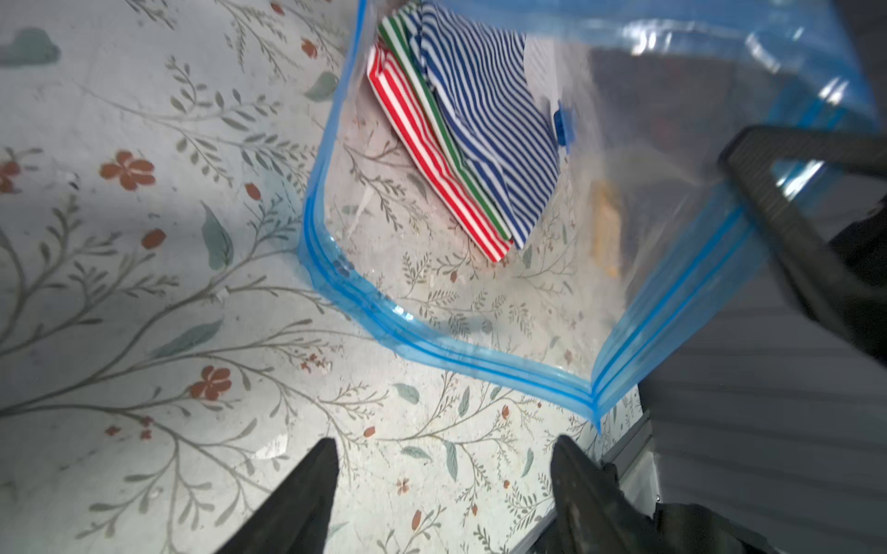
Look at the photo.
[request] How far must the jaws travel forward to reach the level of the blue-striped garment at [469, 56] (centimeters)? Round it. Format: JSON
[reply] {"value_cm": 23}
[request] I need the approach-axis distance from the fingertips to the red-striped garment at [392, 89]. [centimeters] Round it. Format: JSON
[reply] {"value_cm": 18}
[request] In the wrist camera's image, what's the vertical gap between the red-striped garment at [392, 89] and the gripper's pointing direction (centimeters)? Round it. Format: JSON Positive means up.
[reply] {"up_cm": 10}
[request] Gripper needs to go left or right to reach the blue-striped garment at [469, 56]? Format: JSON
[reply] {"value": "right"}
[request] Gripper-frame vertical error to the blue-striped garment at [469, 56] (centimeters)? Round it. Format: JSON Count up as positive.
[reply] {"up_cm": 12}
[request] Could you tell me how far to the left or right the red-striped garment at [392, 89] is from the fingers (centimeters)? Round it. Format: JSON Use signs: + is right.
[reply] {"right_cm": -3}
